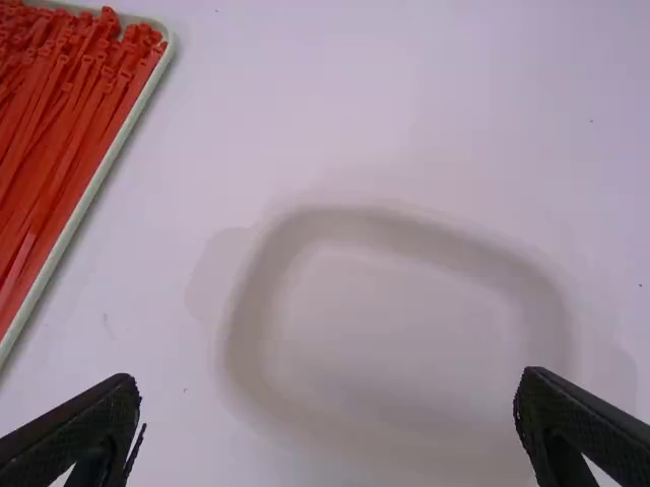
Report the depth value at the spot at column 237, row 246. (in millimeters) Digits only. 234
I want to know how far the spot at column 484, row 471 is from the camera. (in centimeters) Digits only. 21.3
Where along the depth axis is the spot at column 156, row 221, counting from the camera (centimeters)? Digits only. 29.0
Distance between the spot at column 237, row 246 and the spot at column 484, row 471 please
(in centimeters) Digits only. 18.5
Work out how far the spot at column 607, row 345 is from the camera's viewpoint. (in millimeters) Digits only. 238
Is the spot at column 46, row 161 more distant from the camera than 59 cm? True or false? false
